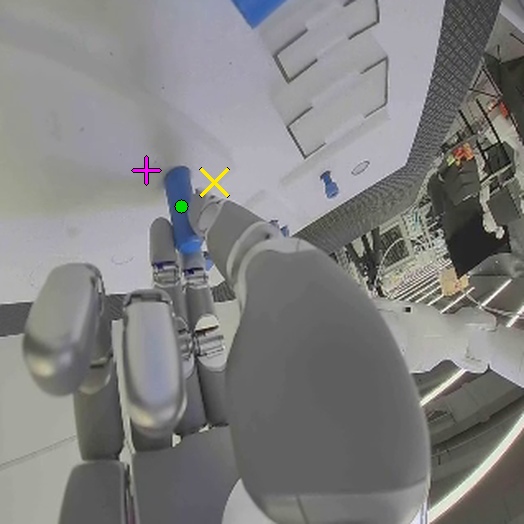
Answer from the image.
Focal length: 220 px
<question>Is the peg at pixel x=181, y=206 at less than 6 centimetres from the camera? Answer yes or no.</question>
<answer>No</answer>
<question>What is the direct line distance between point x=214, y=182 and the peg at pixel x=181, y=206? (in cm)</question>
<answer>4.6</answer>
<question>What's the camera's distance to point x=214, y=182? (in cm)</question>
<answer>15.7</answer>
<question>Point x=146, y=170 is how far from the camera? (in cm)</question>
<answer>11.7</answer>
